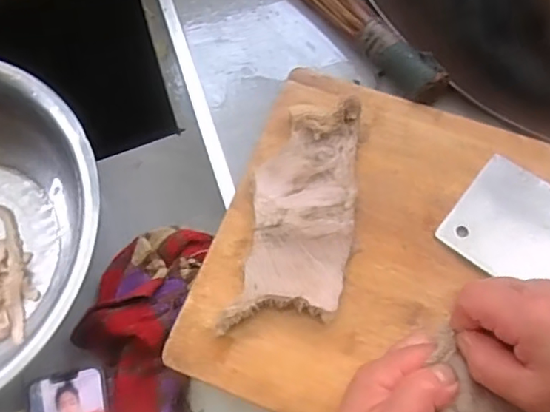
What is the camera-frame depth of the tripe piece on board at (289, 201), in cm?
50.4
